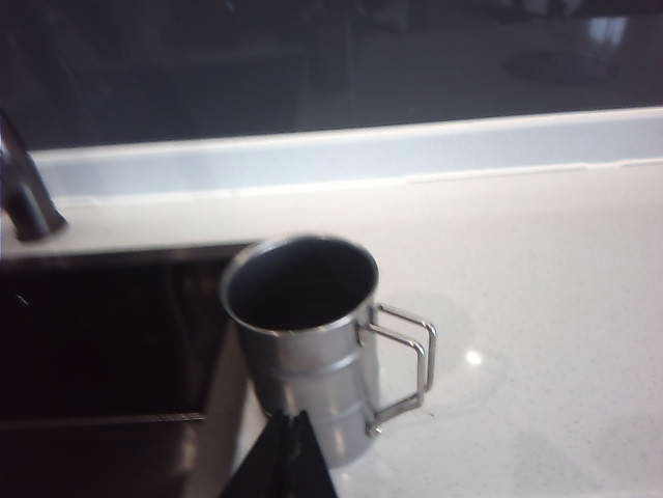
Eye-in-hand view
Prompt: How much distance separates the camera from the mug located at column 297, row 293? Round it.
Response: 26 cm

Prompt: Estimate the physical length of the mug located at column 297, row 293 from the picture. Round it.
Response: 13 cm

